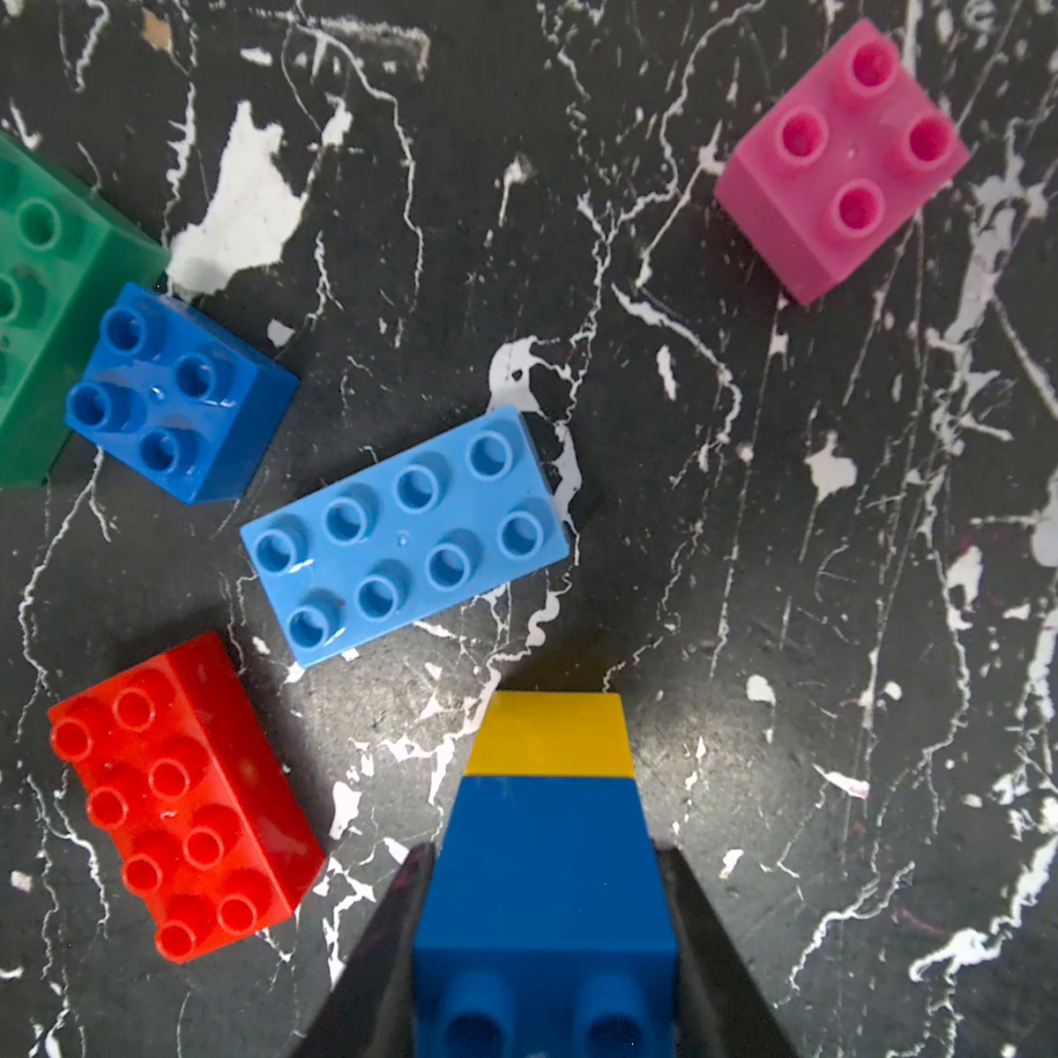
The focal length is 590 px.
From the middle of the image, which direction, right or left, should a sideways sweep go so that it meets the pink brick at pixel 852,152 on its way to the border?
Right
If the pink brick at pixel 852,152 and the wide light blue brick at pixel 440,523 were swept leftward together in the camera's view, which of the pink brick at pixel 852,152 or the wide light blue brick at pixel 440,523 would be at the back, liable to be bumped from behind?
The pink brick
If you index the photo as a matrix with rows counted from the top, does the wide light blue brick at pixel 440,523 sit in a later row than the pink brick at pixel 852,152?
Yes
